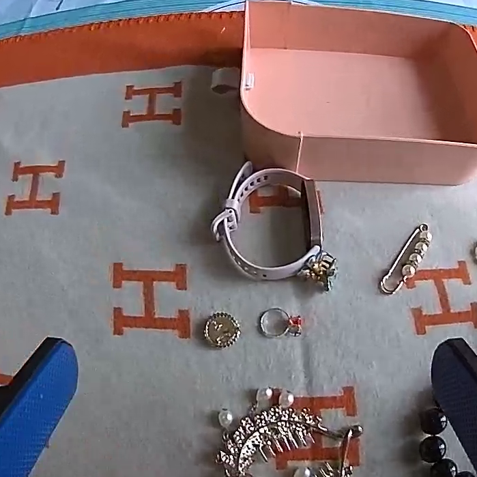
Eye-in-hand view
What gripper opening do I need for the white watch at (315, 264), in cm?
6.0 cm
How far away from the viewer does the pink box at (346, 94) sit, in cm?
30.1 cm
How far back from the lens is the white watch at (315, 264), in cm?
22.9 cm
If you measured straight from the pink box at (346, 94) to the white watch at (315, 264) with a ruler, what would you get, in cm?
14.4 cm
